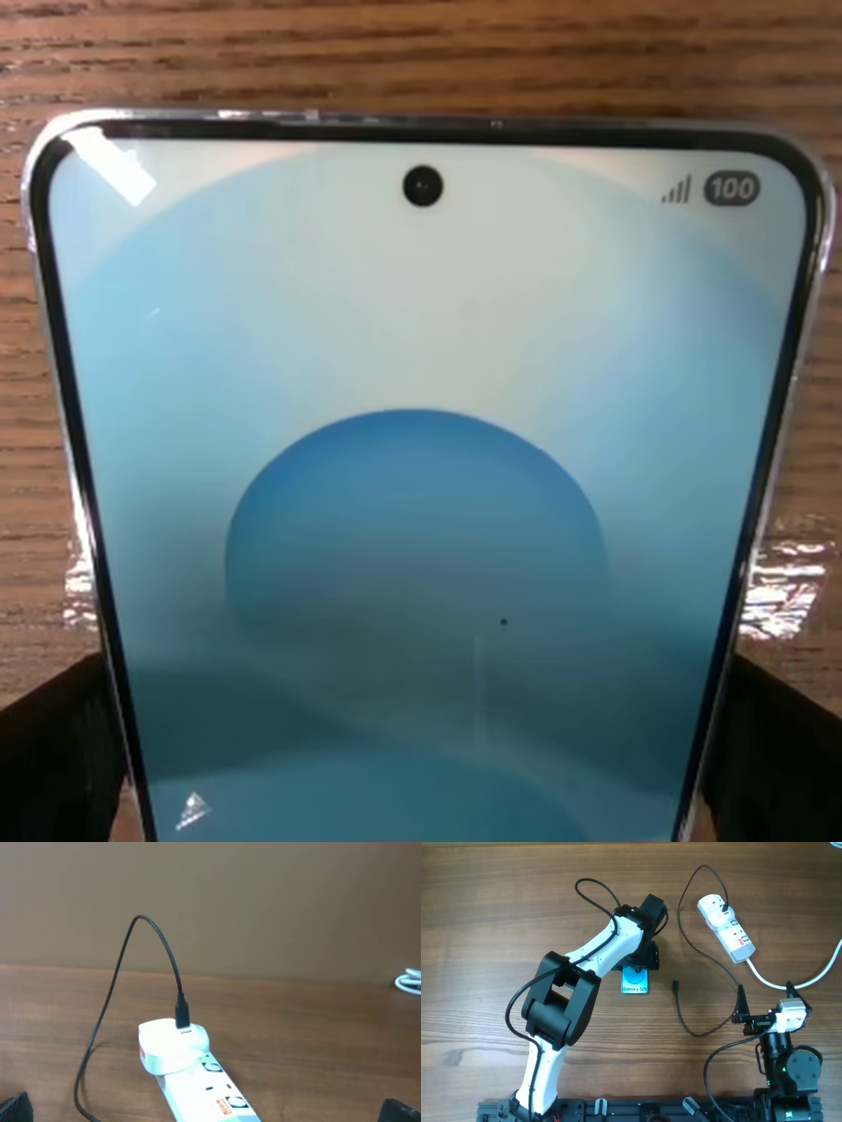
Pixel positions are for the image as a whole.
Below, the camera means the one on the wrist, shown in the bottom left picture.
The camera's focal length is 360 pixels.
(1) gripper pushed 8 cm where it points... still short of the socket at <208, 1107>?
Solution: yes
